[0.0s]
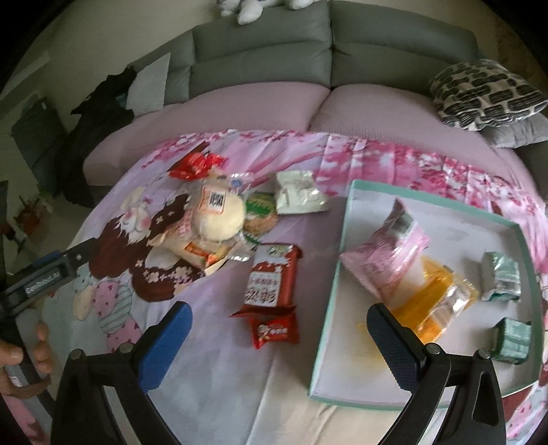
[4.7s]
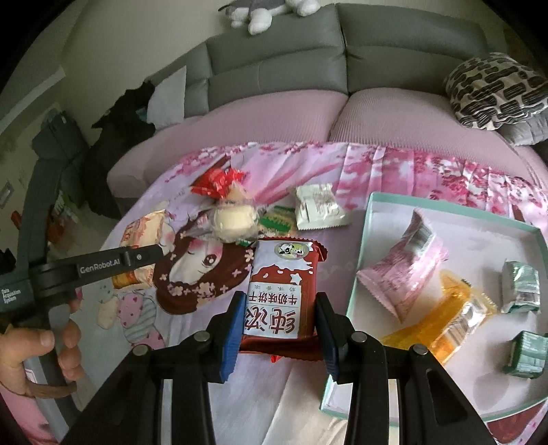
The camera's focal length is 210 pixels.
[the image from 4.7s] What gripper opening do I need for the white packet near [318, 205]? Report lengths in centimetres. That'd be about 5.3 cm.
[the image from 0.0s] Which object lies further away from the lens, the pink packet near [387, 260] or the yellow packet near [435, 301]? The pink packet sits farther back.
